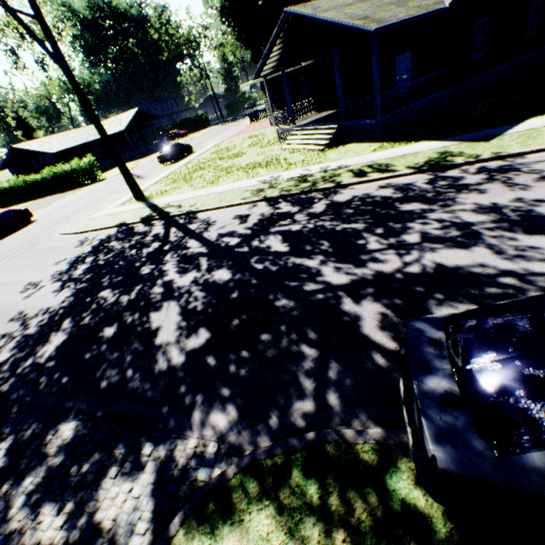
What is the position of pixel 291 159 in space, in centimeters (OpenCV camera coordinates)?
(113, -665, 1606)

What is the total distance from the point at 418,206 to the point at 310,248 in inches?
130

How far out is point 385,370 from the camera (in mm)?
4070

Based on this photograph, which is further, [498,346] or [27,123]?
[27,123]

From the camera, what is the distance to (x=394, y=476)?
295 cm

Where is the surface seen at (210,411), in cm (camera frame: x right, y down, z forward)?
(-97, 218, 427)

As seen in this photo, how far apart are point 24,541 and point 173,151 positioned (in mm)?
30152

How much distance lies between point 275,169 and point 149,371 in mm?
12848

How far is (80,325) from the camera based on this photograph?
743cm

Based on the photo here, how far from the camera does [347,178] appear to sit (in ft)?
35.2

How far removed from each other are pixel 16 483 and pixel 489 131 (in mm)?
16420

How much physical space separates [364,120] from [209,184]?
30.5 feet

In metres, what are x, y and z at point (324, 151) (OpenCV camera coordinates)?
(2.95, -6.94, 15.59)

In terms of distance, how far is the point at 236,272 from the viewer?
7.41 m

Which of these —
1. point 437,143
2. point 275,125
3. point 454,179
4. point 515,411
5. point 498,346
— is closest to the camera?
point 515,411

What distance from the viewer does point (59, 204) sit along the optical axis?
88.6ft

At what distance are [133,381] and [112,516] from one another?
2160 millimetres

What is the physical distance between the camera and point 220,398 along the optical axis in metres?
4.40

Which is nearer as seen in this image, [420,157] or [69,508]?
[69,508]

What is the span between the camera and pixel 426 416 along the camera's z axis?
94.0 inches

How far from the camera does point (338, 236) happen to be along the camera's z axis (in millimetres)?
7527

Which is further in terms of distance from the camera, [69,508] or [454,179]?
[454,179]

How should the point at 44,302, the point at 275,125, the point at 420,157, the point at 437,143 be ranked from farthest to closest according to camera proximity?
the point at 275,125, the point at 437,143, the point at 420,157, the point at 44,302
